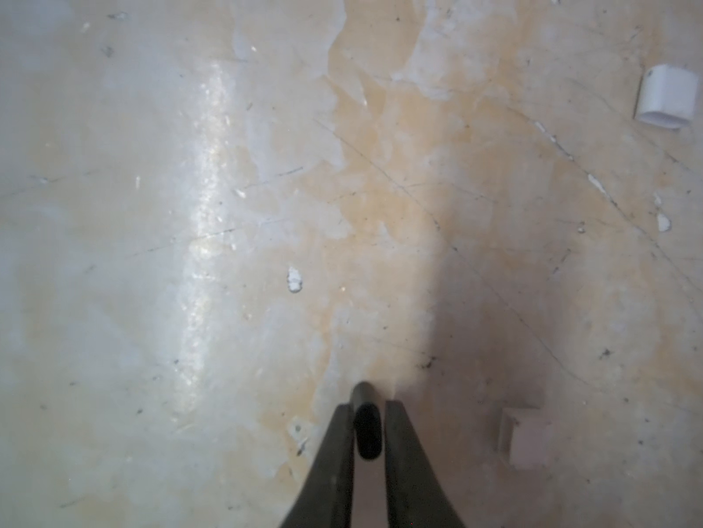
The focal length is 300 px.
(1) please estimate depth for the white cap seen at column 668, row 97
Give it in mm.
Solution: 100 mm
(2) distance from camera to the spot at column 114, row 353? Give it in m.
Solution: 0.100 m
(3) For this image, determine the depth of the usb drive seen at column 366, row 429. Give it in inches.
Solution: 3.6 in
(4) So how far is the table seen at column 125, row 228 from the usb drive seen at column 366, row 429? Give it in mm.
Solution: 96 mm
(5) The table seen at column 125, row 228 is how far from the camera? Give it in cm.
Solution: 9.8 cm
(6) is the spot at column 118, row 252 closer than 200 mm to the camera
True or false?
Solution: true
